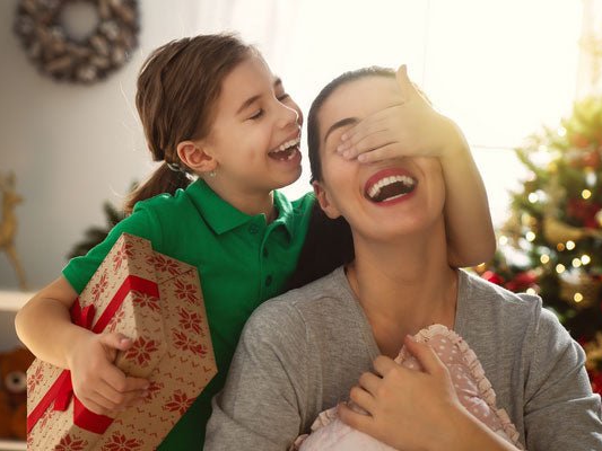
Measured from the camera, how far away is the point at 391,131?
1292 mm

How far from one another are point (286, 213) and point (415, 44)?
9.09 ft

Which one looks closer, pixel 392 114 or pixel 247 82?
pixel 392 114

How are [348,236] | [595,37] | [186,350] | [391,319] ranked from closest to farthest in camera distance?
[186,350]
[391,319]
[348,236]
[595,37]

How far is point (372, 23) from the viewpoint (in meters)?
4.26

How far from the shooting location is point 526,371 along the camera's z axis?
135cm

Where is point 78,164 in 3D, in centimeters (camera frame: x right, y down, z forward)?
(-114, -31, 419)

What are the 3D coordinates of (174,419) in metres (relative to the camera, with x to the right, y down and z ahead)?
(-0.19, 0.29, 1.23)

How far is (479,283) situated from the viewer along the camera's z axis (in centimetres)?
146

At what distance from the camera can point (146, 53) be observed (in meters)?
4.30

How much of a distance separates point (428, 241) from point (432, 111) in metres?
0.22

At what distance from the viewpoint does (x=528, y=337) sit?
4.47 ft

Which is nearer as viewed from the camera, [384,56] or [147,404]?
[147,404]

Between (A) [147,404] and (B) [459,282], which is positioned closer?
(A) [147,404]

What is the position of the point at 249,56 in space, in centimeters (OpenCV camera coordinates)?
(-11, -36, 175)

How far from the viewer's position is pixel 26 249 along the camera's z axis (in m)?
4.16

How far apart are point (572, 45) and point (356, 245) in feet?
11.3

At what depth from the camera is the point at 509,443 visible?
1.19 m

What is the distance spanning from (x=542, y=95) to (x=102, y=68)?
7.66 feet

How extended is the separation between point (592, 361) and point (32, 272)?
8.91ft

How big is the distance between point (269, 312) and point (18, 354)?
2771 mm

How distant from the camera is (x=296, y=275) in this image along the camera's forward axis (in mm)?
1631

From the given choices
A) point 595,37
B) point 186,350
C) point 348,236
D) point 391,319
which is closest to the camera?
point 186,350
